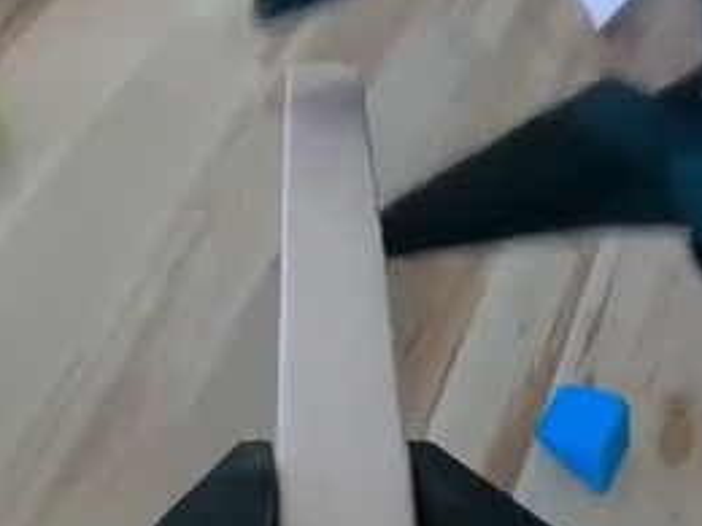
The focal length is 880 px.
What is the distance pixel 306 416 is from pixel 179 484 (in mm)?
221

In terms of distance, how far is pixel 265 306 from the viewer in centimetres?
34.9

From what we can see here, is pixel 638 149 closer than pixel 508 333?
Yes

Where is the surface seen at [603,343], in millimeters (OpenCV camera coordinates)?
(114, 38, 412)

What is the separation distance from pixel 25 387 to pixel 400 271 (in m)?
0.17

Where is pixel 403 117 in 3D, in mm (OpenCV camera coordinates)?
(24, -67, 422)

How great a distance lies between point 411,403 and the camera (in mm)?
358

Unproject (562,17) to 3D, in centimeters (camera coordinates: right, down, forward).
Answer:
(11.3, -13.1, 49.8)

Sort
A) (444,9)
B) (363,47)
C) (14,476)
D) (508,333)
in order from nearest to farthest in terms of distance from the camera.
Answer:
(14,476) < (508,333) < (363,47) < (444,9)

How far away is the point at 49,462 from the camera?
29.0cm

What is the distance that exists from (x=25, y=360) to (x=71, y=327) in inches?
0.82

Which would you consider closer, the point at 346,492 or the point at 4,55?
the point at 346,492

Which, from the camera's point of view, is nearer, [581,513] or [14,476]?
[14,476]

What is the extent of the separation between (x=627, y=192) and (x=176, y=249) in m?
0.20

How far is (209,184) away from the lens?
1.189 feet

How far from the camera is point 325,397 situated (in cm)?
10.3

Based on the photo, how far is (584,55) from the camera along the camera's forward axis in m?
0.49

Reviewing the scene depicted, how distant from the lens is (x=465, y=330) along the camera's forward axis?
0.38 meters

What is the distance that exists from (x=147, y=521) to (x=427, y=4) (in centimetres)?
29.7

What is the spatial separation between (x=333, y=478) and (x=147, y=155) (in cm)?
28.5

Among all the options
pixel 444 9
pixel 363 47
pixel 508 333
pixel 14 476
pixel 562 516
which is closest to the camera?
pixel 14 476

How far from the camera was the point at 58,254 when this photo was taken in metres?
0.32

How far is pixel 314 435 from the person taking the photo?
98 mm
